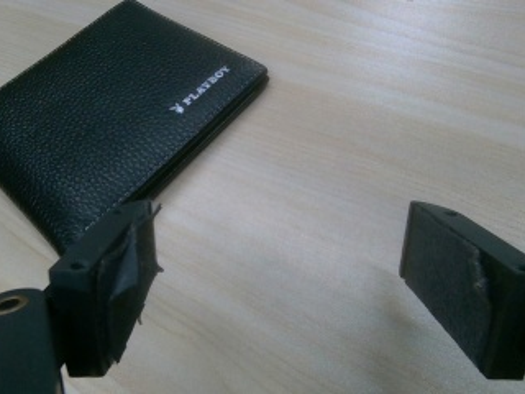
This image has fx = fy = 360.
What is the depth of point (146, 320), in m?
0.13
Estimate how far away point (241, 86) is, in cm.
15.4
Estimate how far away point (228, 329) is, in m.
0.12
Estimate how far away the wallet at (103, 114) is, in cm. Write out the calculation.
Actual span ≈ 10.9 cm
Endpoints: (12, 197), (194, 32)
Span in pixels = √((194 - 12)² + (197 - 32)²) = 246 px
Depth = focal length × actual span / span in pixels = 360 × 10.9 / 246 = 16.0 cm
